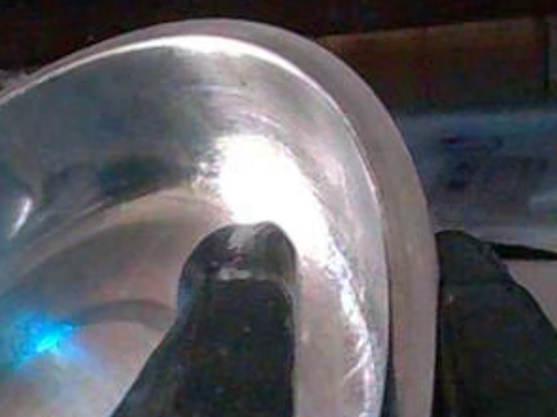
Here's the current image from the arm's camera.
depth at pixel (531, 74) = 104 centimeters
depth margin pixel (74, 189) over pixel (429, 283) = 11 centimeters
pixel (74, 189) / pixel (144, 325) distance = 4 centimeters
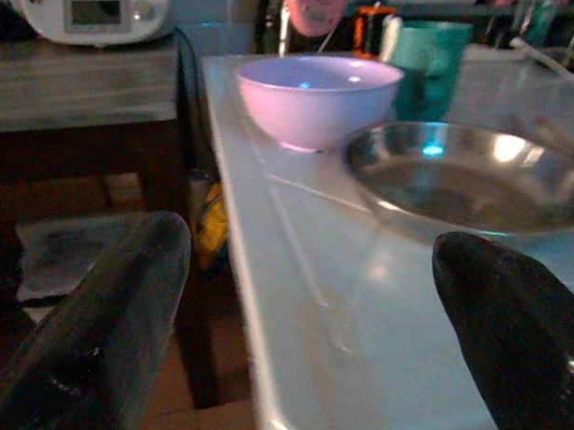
depth at pixel (319, 44) = 76 centimeters
depth margin pixel (278, 12) over pixel (274, 284) = 54 centimeters
pixel (382, 158) / pixel (319, 44) distance = 55 centimeters
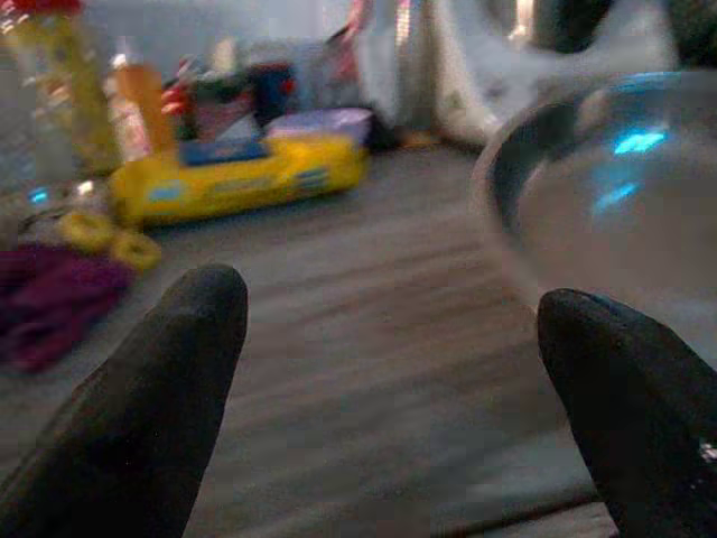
depth at pixel (52, 191) = 50 centimeters
depth margin pixel (298, 77) over pixel (644, 167) = 48 centimeters
pixel (205, 306) / pixel (512, 47) distance = 58 centimeters
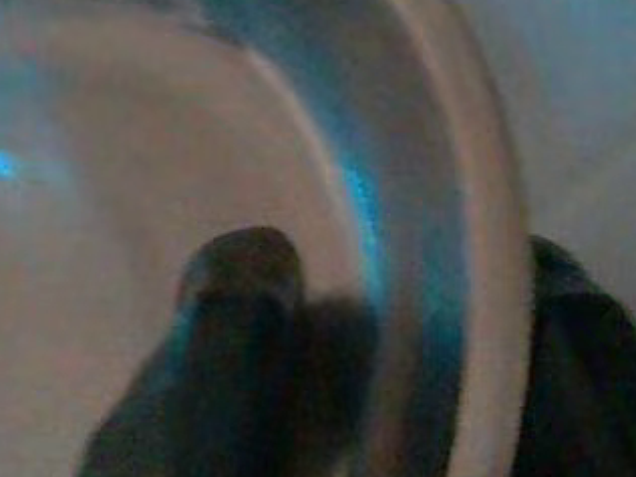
depth at pixel (570, 411) = 7 centimeters
pixel (570, 411) / pixel (244, 316) distance = 3 centimeters
